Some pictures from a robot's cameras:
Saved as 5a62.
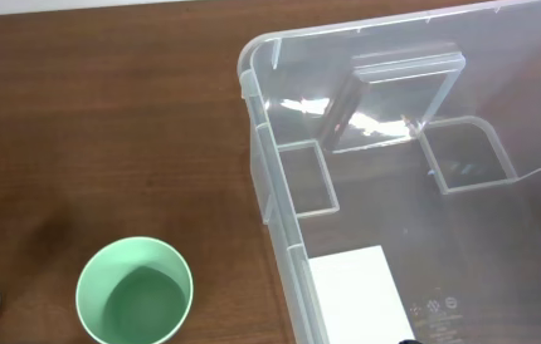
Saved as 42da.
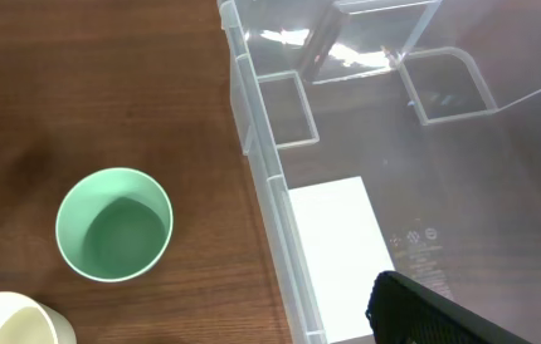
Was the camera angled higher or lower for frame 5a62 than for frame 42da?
Higher

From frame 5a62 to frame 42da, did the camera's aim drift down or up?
Down

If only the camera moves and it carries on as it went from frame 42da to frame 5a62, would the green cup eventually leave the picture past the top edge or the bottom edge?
The bottom edge

